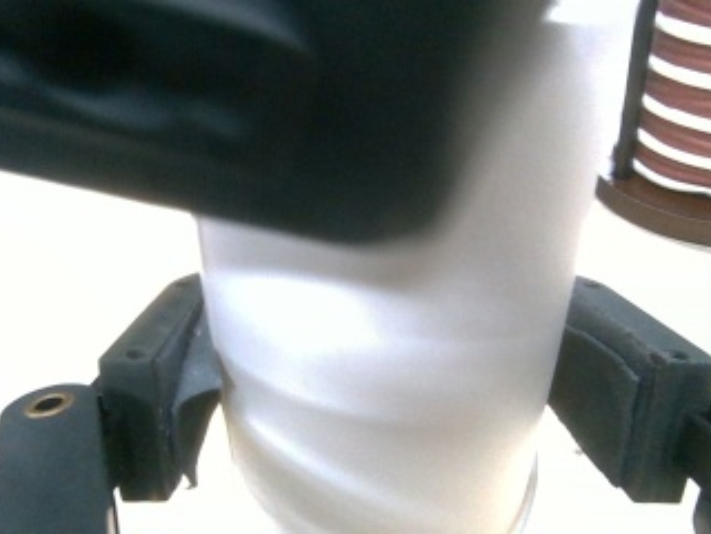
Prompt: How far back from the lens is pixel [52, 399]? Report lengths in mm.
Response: 61 millimeters or so.

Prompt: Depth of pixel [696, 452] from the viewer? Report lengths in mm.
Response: It's roughly 68 millimeters from the lens.

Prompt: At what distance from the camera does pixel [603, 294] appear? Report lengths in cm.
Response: Estimated at 8.5 centimeters.

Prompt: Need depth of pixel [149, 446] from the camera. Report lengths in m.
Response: Roughly 0.066 meters.

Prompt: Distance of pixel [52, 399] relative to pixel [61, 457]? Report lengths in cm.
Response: Roughly 1.3 centimeters in a straight line.

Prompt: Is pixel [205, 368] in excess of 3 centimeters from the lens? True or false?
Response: True

